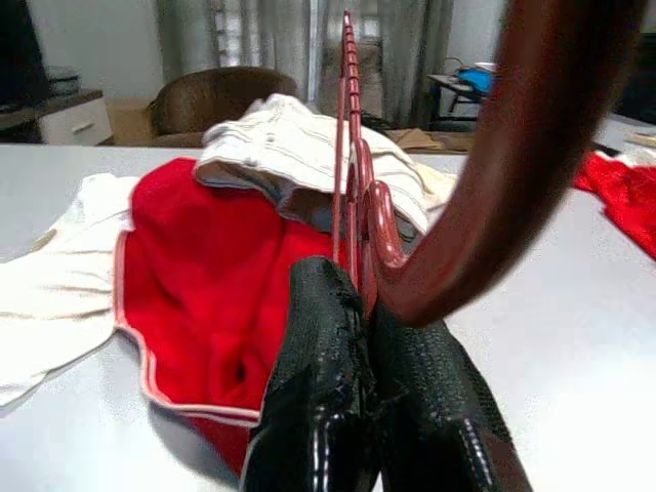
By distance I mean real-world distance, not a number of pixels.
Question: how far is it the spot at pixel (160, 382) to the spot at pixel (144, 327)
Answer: 6.6cm.

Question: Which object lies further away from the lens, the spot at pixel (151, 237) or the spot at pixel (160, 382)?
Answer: The spot at pixel (151, 237).

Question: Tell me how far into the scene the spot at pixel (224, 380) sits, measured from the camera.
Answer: 24.8cm.

